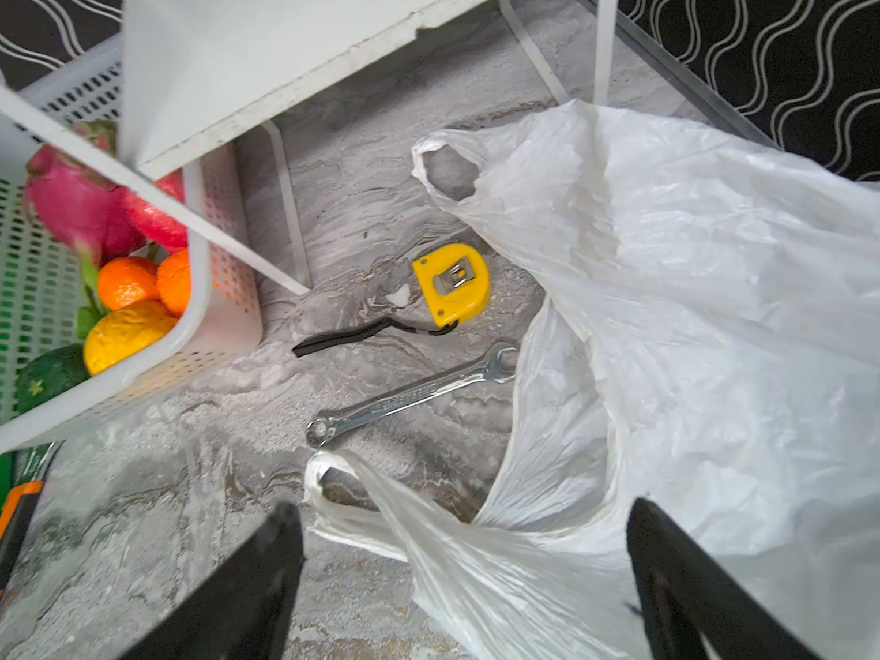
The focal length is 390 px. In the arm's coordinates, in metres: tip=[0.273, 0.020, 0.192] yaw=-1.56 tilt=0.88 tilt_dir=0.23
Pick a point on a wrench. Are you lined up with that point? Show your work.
Wrench: at (334, 423)
Going straight down, the gripper lands at: (530, 491)
Error right in the image ~ -0.145 m
Error up in the image ~ 0.044 m
Image right, in the arm's axes = (cos(yaw), sin(yaw)) = (cos(-1.56), sin(-1.56)) = (0.011, -1.000)
Image up, in the arm's axes = (-sin(yaw), cos(yaw)) = (1.000, 0.011)
Move = error right * image right + error up * image up = -0.145 * (0.011, -1.000) + 0.044 * (1.000, 0.011) = (0.042, 0.145) m
New position = tip + move = (0.273, 0.020) + (0.042, 0.145) = (0.315, 0.165) m
Distance to move = sqrt(0.042**2 + 0.145**2) = 0.151 m
Lined up (within 0.02 m)? 0.151 >= 0.02, so no
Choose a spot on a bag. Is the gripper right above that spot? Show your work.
Bag: at (807, 387)
Going straight down, the gripper lands at: (530, 491)
Error right in the image ~ 0.161 m
Error up in the image ~ 0.051 m
Image right, in the arm's axes = (cos(yaw), sin(yaw)) = (cos(-1.56), sin(-1.56)) = (0.011, -1.000)
Image up, in the arm's axes = (-sin(yaw), cos(yaw)) = (1.000, 0.011)
Move = error right * image right + error up * image up = 0.161 * (0.011, -1.000) + 0.051 * (1.000, 0.011) = (0.053, -0.160) m
New position = tip + move = (0.273, 0.020) + (0.053, -0.160) = (0.326, -0.140) m
Distance to move = sqrt(0.053**2 + (-0.160)**2) = 0.169 m
Lined up (within 0.02 m)? 0.169 >= 0.02, so no
